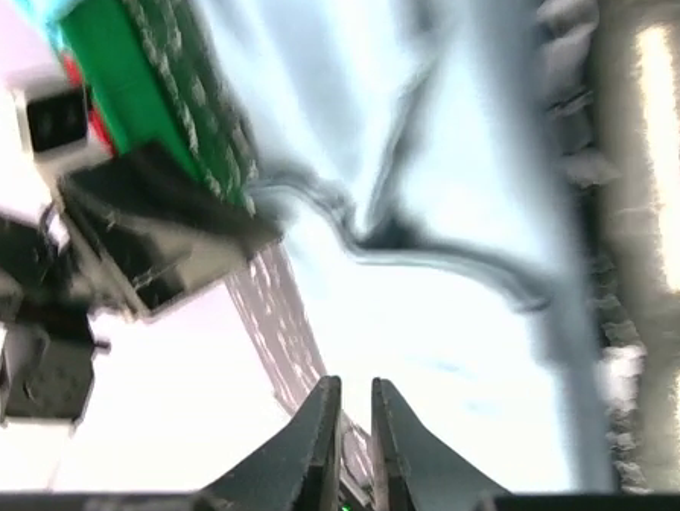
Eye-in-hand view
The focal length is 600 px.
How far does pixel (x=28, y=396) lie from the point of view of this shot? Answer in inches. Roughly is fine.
17 inches.
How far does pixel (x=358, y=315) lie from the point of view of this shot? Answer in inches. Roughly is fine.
13 inches.
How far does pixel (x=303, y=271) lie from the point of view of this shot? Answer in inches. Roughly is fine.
15 inches.
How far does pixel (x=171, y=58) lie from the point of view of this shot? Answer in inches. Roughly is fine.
20 inches.
